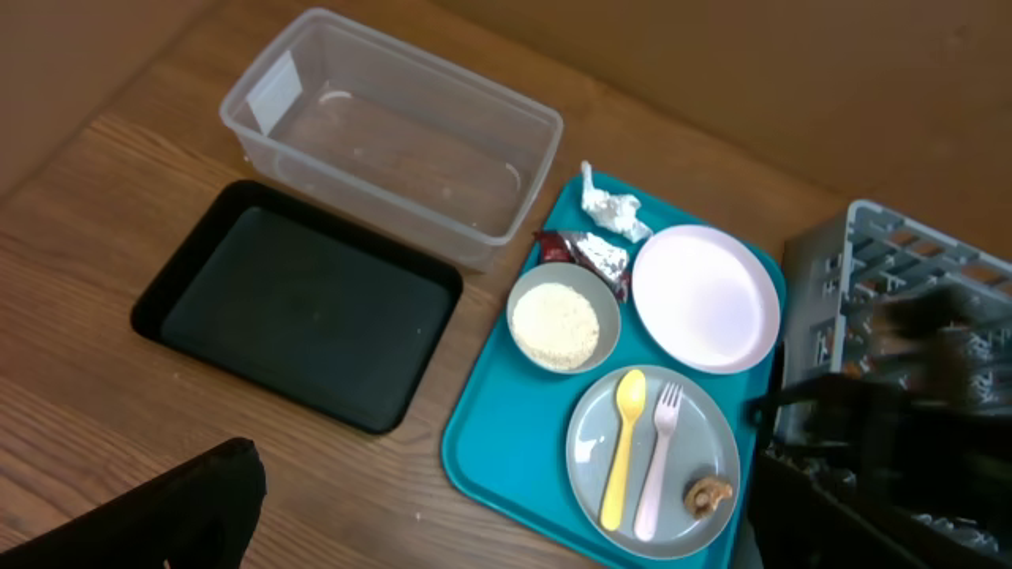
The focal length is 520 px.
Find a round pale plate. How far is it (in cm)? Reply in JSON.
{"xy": [704, 449], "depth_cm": 54.3}
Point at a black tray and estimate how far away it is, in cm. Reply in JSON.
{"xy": [290, 297], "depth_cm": 53.3}
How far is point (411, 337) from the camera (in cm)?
53.8
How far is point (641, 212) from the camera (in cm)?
64.9
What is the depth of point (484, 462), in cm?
50.3
